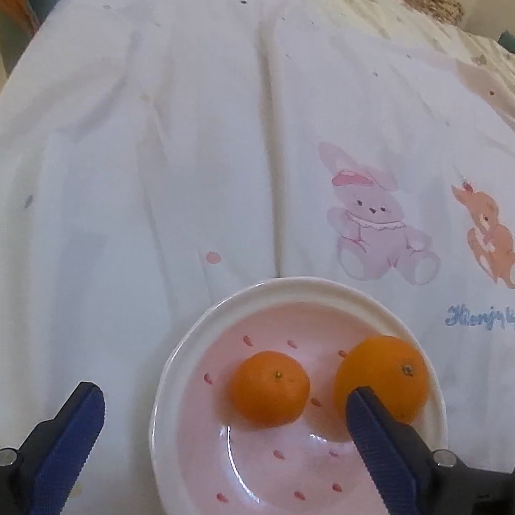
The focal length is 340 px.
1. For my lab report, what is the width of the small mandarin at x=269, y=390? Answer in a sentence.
A gripper closing on the small mandarin at x=269, y=390 needs an opening of about 4.6 cm.
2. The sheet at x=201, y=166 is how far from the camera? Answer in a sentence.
Along the camera's viewing axis, the sheet at x=201, y=166 is 26.5 cm out.
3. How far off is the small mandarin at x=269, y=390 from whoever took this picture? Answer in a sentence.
The distance from the camera to the small mandarin at x=269, y=390 is 17.7 cm.
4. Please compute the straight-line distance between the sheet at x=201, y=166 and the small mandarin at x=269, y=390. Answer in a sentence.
The real-world distance between the sheet at x=201, y=166 and the small mandarin at x=269, y=390 is approximately 18.8 cm.
